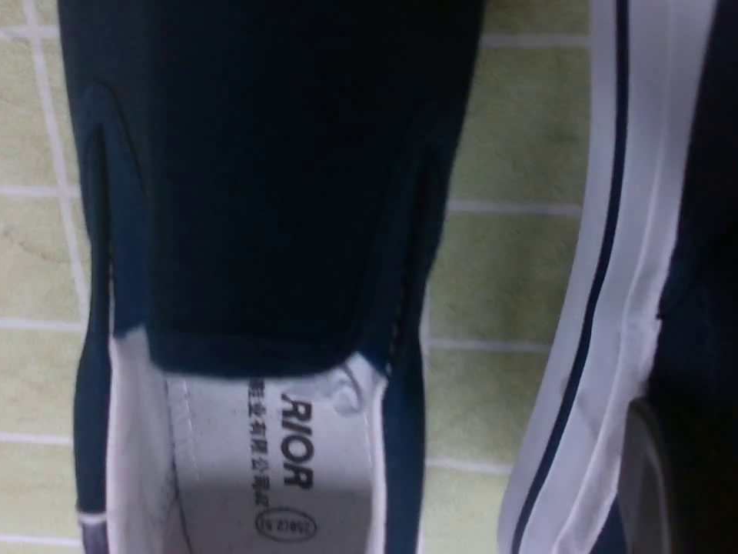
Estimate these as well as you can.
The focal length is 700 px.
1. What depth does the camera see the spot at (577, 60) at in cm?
Roughly 17.1cm.
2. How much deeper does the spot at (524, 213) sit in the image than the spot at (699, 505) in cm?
That's about 11.3cm.
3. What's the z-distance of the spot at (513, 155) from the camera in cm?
18.4cm from the camera.
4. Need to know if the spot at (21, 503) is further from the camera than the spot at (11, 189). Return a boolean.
true
